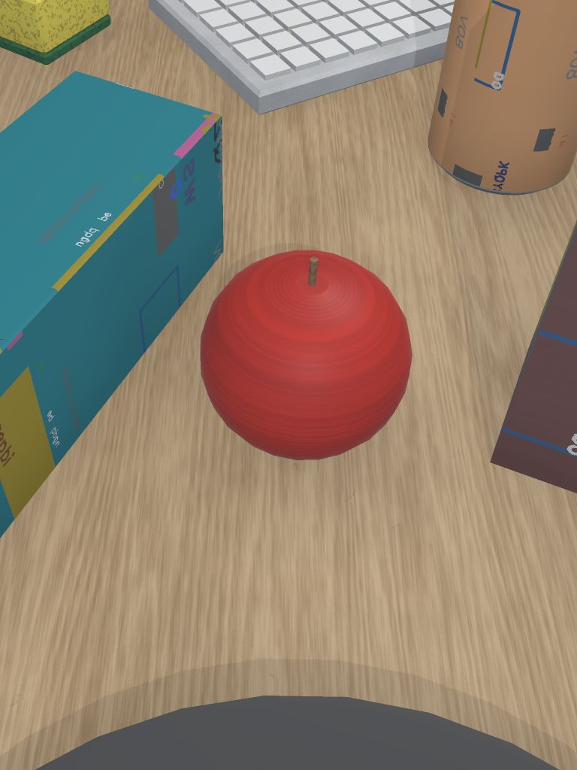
**Of the two, the spot at pixel [222, 274] and the spot at pixel [433, 61], which one is farther back?**
the spot at pixel [433, 61]

**checking depth order, the spot at pixel [366, 559] or the spot at pixel [433, 44] nearer the camera?**
the spot at pixel [366, 559]

**Can you tell if the spot at pixel [172, 761] is more than 100 mm away from the camera? True or false?**
true

